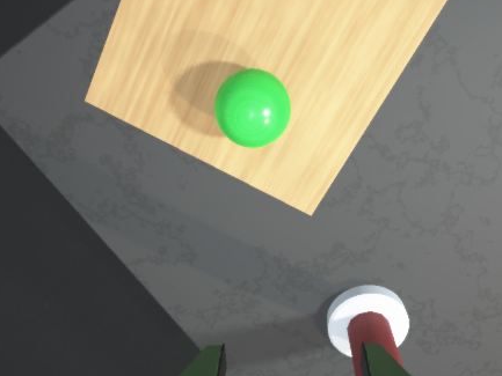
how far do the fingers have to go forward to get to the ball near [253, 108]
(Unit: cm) 29.9 cm
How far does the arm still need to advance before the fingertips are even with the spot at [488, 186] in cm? 36.8 cm
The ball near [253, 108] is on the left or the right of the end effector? left
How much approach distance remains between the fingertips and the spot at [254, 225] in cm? 36.6 cm
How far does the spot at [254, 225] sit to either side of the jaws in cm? 3.6 cm left
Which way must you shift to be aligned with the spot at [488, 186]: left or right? right
